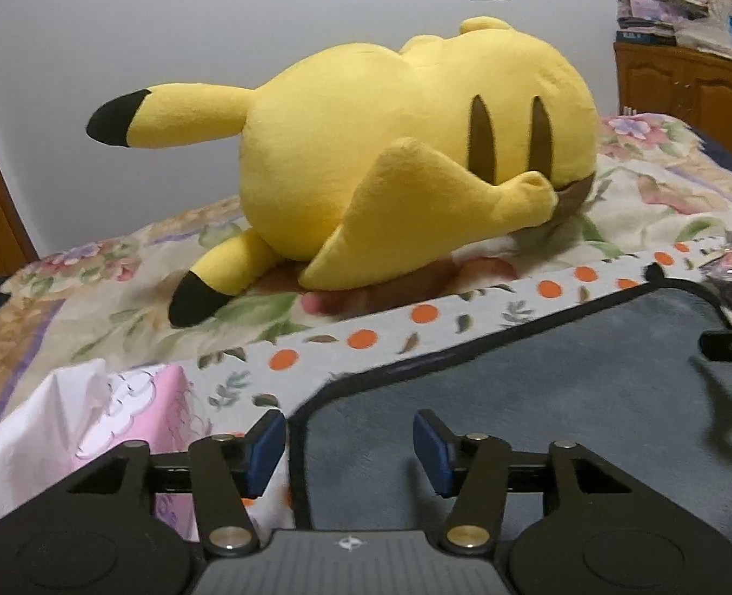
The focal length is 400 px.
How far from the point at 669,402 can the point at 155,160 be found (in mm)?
1545

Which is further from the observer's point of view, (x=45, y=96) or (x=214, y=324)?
(x=45, y=96)

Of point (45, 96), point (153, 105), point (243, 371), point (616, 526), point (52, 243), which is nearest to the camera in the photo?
point (616, 526)

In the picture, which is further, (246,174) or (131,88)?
(131,88)

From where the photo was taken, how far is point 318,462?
0.187 meters

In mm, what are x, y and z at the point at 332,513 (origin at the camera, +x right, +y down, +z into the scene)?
(-14, 95, 160)

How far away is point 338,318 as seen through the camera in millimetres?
335

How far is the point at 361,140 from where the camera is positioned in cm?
30.9

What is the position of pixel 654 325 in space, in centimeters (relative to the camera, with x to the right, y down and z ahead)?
(19.5, 1.5, 21.9)

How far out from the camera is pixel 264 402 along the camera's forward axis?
24.7cm

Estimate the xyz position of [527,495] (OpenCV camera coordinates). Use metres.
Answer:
(0.069, 0.082, 0.145)

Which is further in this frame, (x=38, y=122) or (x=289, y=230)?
(x=38, y=122)

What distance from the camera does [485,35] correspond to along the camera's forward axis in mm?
349

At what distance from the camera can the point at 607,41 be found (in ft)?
4.070

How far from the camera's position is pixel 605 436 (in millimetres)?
164

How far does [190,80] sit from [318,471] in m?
1.409

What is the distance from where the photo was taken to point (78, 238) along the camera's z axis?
4.383 ft

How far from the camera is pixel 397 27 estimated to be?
118.0cm

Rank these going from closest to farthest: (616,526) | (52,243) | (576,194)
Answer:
(616,526) → (576,194) → (52,243)

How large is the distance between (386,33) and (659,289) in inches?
51.97

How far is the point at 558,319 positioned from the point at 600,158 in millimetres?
492

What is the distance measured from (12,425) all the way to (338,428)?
160 millimetres

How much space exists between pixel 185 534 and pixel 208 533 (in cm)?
14.3
